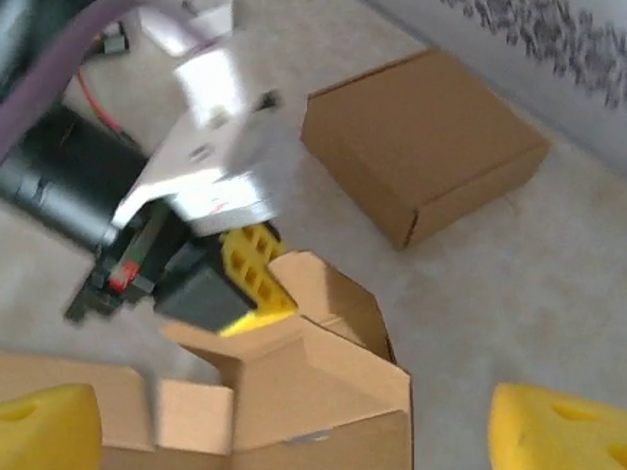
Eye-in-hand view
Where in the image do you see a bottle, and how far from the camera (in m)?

I can't tell, because I don't see any bottle.

Where in the image do you see any box wall, and how far from the camera (in m)?

(309, 424), 0.329 m

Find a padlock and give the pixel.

I can't answer that: there isn't a padlock in the photo.

which one closer to camera, the spot at (226, 266) or the closed brown box located at (422, 143)?

the spot at (226, 266)

